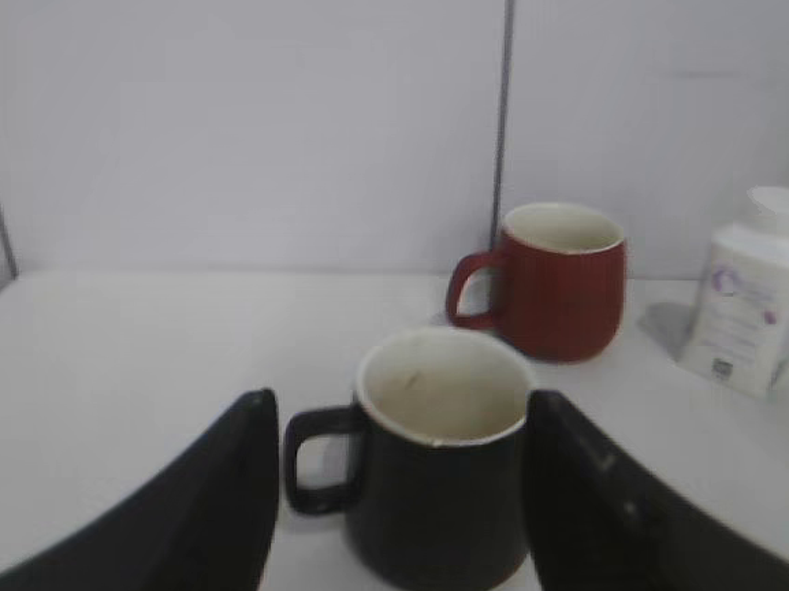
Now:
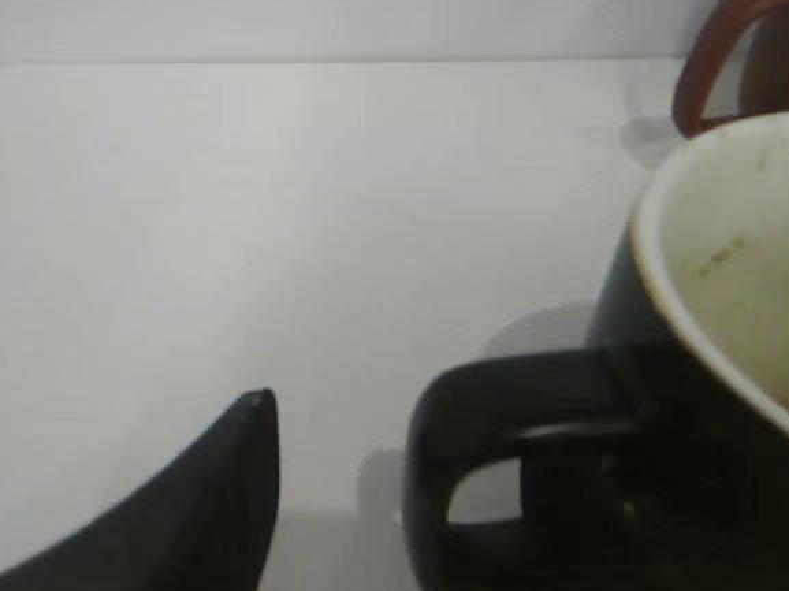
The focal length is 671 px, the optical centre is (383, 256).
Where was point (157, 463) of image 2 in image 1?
hidden
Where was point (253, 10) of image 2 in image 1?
[220, 240]
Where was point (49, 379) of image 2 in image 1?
[109, 448]
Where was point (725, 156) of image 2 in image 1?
[402, 341]
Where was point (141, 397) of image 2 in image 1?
[158, 455]
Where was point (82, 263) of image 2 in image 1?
[120, 390]
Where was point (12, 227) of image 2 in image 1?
[76, 370]
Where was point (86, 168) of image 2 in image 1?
[116, 336]
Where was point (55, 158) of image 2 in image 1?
[96, 329]
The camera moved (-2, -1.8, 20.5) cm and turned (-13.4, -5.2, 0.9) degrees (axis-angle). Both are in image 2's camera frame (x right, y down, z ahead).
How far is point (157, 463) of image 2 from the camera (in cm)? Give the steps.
In image 1: hidden, so can't triangulate
Estimated depth ≈ 16.7 cm
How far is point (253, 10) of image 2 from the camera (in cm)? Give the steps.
In image 1: (220, 240)
Lens distortion: small
With the camera's turn undone = (220, 240) rotated by (13.4, 5.2, -0.9) degrees = (278, 83)
Shift in y = 83 − 10 = 73 px
Pixels from centre = 83 − 256 = -173 px
Depth = (focal length × move down − pixels from centre × move ahead) / shift = (671 × (-1.8) − (-173) × 20.5) / 73 = (-1207.8 − (-3546.5)) / 73 = 2338.7 / 73 = 32.0 cm
